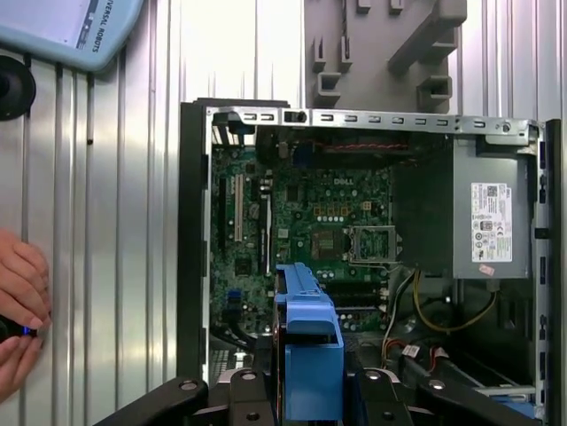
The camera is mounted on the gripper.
**Question:** Checking: how far is the empty processor socket at (373, 245) from my camera right now? No need to be exact.
**Answer:** 476mm

**Question:** Say the depth of the surface at (272, 97). No need to be exact.
**Answer:** 485mm

**Question:** From the camera, how far is the surface at (217, 316)? No need to be exact.
**Answer:** 452mm

**Question:** Determine whether the surface at (518, 75) is located at a distance greater than 1000mm from the camera. Return a boolean.
**Answer:** false

**Question:** What's the camera depth reading for the surface at (346, 303)? No need to be exact.
**Answer:** 467mm

**Question:** farther from camera: the surface at (17, 38) than the surface at (481, 106)? Return a boolean.
**Answer:** false

